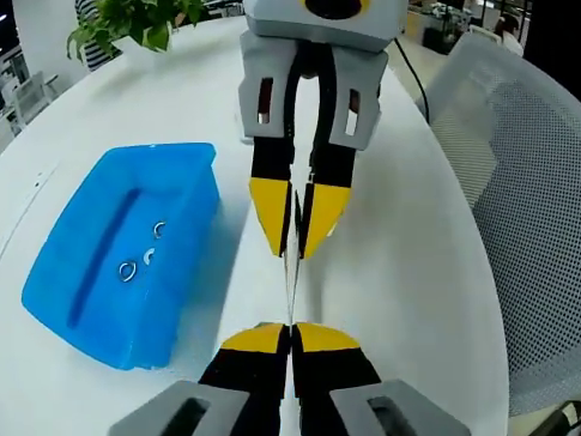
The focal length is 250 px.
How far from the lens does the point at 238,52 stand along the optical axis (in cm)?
55.3

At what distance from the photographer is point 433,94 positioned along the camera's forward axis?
1.051 feet

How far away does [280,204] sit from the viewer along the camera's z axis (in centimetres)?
13.7

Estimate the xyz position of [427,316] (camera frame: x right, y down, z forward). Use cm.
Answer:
(9.4, 6.8, 14.6)

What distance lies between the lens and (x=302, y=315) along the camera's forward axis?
0.154 m

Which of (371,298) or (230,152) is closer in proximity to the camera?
(371,298)

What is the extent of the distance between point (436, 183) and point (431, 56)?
473.2cm

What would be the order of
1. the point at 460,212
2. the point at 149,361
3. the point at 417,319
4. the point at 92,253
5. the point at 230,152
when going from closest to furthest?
the point at 149,361 → the point at 417,319 → the point at 92,253 → the point at 460,212 → the point at 230,152

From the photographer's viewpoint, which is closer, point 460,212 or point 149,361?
point 149,361

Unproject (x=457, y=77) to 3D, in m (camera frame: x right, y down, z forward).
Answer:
(0.250, -0.207, 0.273)

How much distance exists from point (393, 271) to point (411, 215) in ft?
0.198

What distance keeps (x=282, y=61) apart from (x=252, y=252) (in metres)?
0.131

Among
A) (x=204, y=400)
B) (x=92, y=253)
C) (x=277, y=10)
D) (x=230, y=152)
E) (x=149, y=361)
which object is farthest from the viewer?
(x=230, y=152)

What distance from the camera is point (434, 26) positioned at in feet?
10.316

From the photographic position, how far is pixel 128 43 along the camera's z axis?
43.8 cm

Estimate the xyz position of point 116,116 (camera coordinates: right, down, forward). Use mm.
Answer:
(-322, -185, 360)

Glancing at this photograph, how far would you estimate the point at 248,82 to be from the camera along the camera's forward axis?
122 millimetres

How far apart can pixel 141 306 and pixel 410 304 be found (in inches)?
6.48

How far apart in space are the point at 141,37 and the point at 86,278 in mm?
556

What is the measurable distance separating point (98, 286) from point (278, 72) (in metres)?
0.207

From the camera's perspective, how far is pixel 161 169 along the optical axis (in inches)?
8.01

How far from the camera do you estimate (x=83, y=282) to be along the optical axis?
15.7 centimetres
